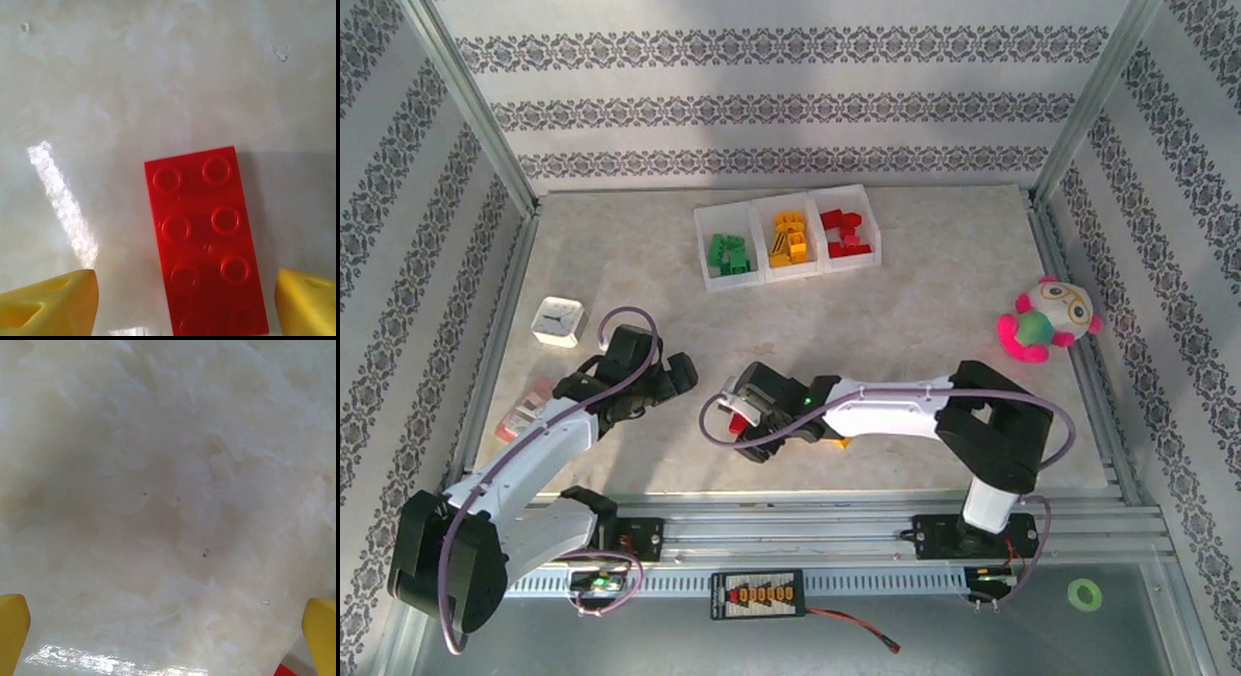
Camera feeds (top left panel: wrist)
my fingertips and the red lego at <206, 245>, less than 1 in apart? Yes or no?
Yes.
